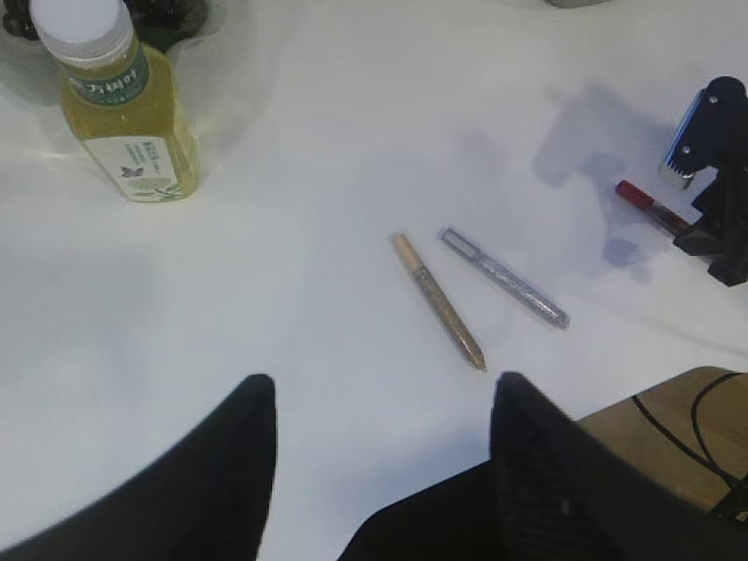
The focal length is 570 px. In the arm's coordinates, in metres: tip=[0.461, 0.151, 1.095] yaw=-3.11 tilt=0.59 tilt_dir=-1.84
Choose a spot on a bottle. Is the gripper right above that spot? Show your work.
Bottle: at (120, 108)
Spot straight below the gripper: (296, 384)
Error right in the image ≈ -0.105 m
Error up in the image ≈ 0.146 m
Image right, in the arm's axes = (cos(yaw), sin(yaw)) = (cos(-3.11), sin(-3.11)) = (-1.000, -0.032)
Image up, in the arm's axes = (-sin(yaw), cos(yaw)) = (0.032, -1.000)
Move = error right * image right + error up * image up = -0.105 * (-1.000, -0.032) + 0.146 * (0.032, -1.000) = (0.110, -0.143) m
New position = tip + move = (0.461, 0.151) + (0.110, -0.143) = (0.571, 0.008) m
Length of the move = sqrt(0.110^2 + (-0.143)^2) = 0.180 m
Lined up (within 0.02 m)? 0.180 >= 0.02, so no
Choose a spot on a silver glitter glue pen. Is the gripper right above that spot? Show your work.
Silver glitter glue pen: at (518, 286)
Spot straight below the gripper: (296, 384)
Error right in the image ≈ 0.180 m
Error up in the image ≈ 0.079 m
Image right, in the arm's axes = (cos(yaw), sin(yaw)) = (cos(-3.11), sin(-3.11)) = (-1.000, -0.032)
Image up, in the arm's axes = (-sin(yaw), cos(yaw)) = (0.032, -1.000)
Move = error right * image right + error up * image up = 0.180 * (-1.000, -0.032) + 0.079 * (0.032, -1.000) = (-0.177, -0.085) m
New position = tip + move = (0.461, 0.151) + (-0.177, -0.085) = (0.284, 0.066) m
Length of the move = sqrt((-0.177)^2 + (-0.085)^2) = 0.196 m
Lined up (within 0.02 m)? 0.196 >= 0.02, so no
